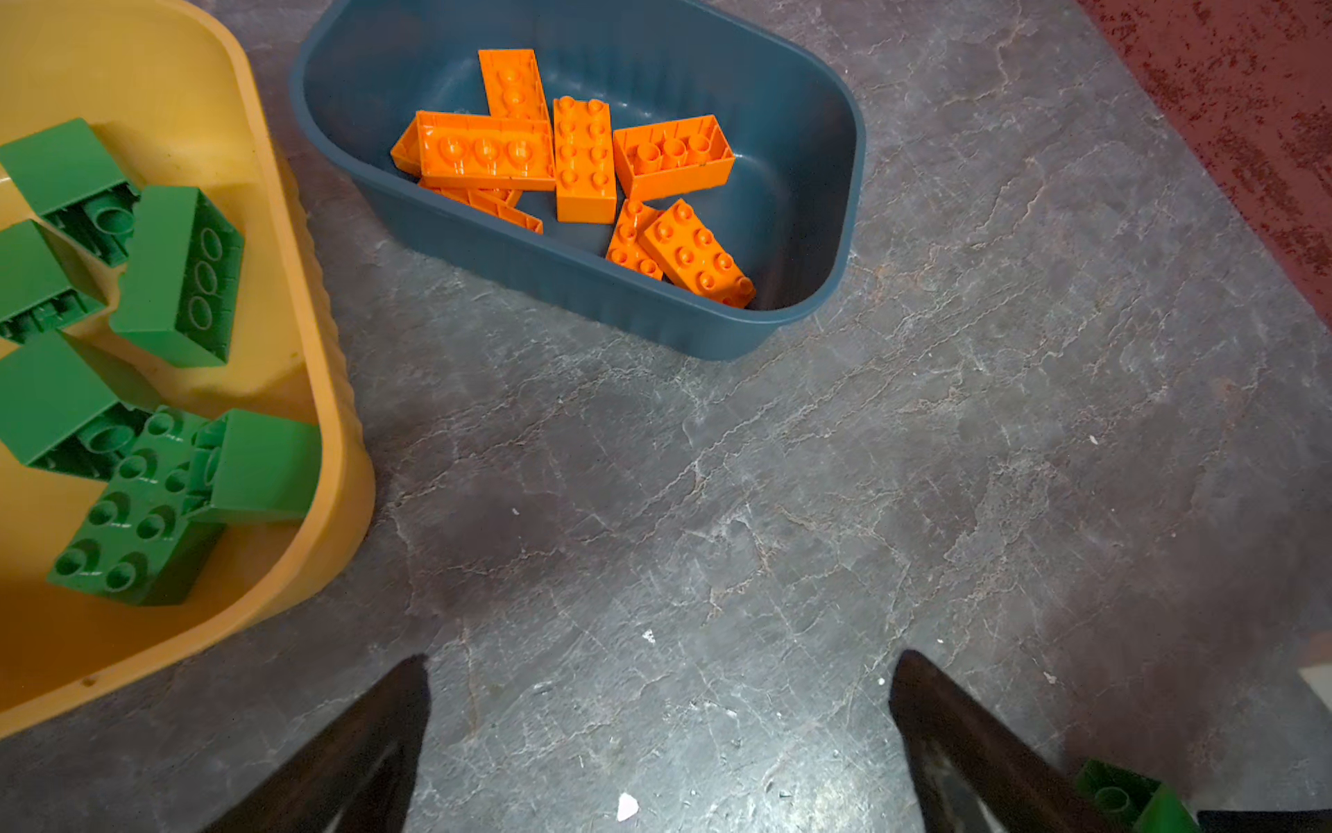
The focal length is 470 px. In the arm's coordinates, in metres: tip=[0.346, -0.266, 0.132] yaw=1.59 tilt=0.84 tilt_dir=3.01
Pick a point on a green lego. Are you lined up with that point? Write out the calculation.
Green lego: pixel (182, 275)
Where the gripper would land if lowered vertically: (609, 642)
Gap right in the picture ~ -0.176 m
Gap up in the picture ~ 0.129 m
Picture right, in the arm's axes = (cos(yaw), sin(yaw)) = (cos(1.59), sin(1.59)) = (-0.019, 1.000)
Picture up, in the arm's axes = (-sin(yaw), cos(yaw)) = (-1.000, -0.019)
Move = gap right * picture right + gap up * picture up = -0.176 * (-0.019, 1.000) + 0.129 * (-1.000, -0.019) = (-0.126, -0.178) m
New position = tip + move = (0.346, -0.266) + (-0.126, -0.178) = (0.220, -0.444) m
Distance to move = sqrt((-0.126)**2 + (-0.178)**2) = 0.218 m
Lined up (within 0.02 m)? 0.218 >= 0.02, so no
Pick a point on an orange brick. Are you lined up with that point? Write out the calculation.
Orange brick: pixel (673, 157)
Where the gripper would land if lowered vertically: (609, 642)
Gap right in the picture ~ 0.025 m
Gap up in the picture ~ 0.234 m
Picture right, in the arm's axes = (cos(yaw), sin(yaw)) = (cos(1.59), sin(1.59)) = (-0.019, 1.000)
Picture up, in the arm's axes = (-sin(yaw), cos(yaw)) = (-1.000, -0.019)
Move = gap right * picture right + gap up * picture up = 0.025 * (-0.019, 1.000) + 0.234 * (-1.000, -0.019) = (-0.234, 0.021) m
New position = tip + move = (0.346, -0.266) + (-0.234, 0.021) = (0.112, -0.245) m
Distance to move = sqrt((-0.234)**2 + 0.021**2) = 0.235 m
Lined up (within 0.02 m)? 0.235 >= 0.02, so no
